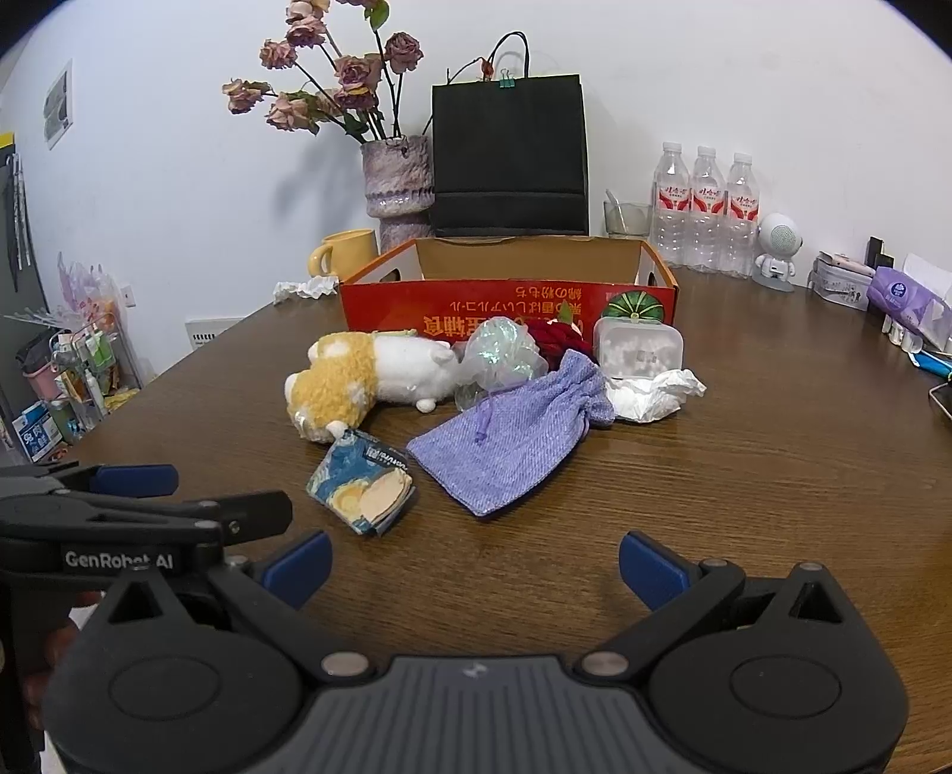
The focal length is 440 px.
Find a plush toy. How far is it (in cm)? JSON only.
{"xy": [355, 372], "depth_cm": 30.6}
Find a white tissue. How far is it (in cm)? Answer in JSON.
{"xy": [636, 399], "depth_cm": 30.0}
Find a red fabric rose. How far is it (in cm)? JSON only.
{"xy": [553, 337], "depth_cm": 33.9}
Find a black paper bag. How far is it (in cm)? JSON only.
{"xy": [510, 154], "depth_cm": 60.3}
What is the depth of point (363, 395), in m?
0.31
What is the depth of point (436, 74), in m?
0.63
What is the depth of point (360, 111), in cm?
60.3
